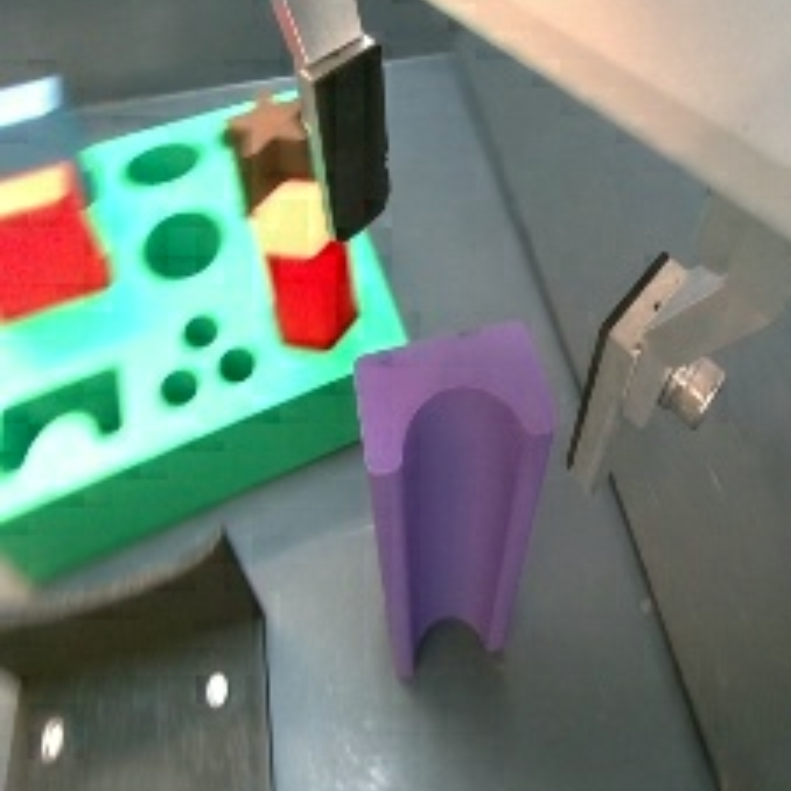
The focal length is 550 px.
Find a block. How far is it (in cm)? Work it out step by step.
Position in the image: (456, 432)
Endpoints: (375, 511), (538, 489)
Size in pixels = √((538 - 375)² + (511 - 489)²) = 164 px
Physical size ≈ 5.5 cm
Depth = focal length · physical size / size in pixels = 550 · 5.5 / 164 = 18.4 cm
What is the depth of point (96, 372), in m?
0.303
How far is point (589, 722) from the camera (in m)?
0.270
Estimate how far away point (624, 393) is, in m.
0.115
